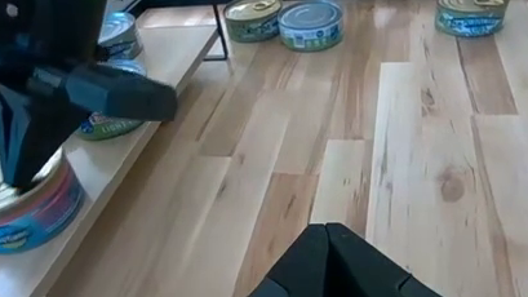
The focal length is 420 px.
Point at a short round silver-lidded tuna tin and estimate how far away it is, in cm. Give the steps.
Pixel: (309, 18)
Edge pixels: (279, 25), (342, 25)
Span in the image = 342 - 279 = 63 px
Physical span ≈ 8.0 cm
Depth = focal length * physical span / span in the image = 420 * 8.0 / 63 = 53.3 cm
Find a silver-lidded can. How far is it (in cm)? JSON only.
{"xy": [120, 40], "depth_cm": 46.2}
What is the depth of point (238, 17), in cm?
57.2
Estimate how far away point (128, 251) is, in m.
0.333
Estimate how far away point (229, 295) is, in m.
0.292
